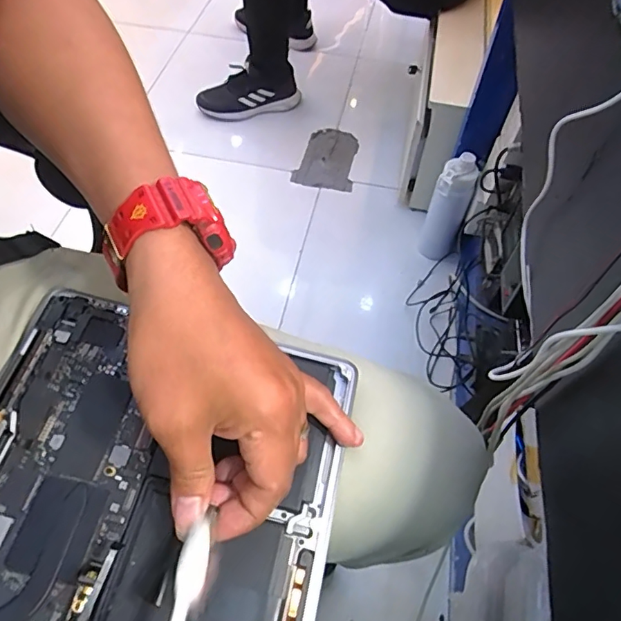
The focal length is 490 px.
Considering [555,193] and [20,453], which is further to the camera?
[555,193]

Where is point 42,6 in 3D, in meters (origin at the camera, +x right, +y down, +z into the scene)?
(-0.156, -0.177, 0.285)

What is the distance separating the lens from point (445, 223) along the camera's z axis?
1.119 metres

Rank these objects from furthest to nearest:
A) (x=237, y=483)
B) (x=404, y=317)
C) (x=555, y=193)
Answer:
1. (x=404, y=317)
2. (x=555, y=193)
3. (x=237, y=483)

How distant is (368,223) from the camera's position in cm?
133.1

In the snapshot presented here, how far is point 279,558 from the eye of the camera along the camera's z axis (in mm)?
266

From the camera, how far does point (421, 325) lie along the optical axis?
112.7 cm

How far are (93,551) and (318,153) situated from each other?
131.3 centimetres

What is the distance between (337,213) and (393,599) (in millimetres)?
936

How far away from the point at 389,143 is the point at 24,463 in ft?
4.668

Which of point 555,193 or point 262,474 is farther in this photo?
point 555,193

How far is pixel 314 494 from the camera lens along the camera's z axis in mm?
288

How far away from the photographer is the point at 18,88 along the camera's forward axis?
28.9 centimetres

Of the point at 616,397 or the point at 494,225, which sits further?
the point at 494,225

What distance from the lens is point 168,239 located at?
0.823 feet

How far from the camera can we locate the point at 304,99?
5.155 ft

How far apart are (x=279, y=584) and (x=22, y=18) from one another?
0.352 metres

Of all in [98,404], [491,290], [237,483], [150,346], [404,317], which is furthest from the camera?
[404,317]

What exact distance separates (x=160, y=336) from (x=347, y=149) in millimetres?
1327

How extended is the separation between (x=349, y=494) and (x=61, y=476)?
0.169 meters

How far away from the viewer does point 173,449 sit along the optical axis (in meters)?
0.233

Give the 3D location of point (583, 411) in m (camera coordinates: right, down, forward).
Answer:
(0.178, 0.066, 0.319)

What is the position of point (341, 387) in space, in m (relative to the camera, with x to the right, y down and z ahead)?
(0.021, 0.051, 0.325)
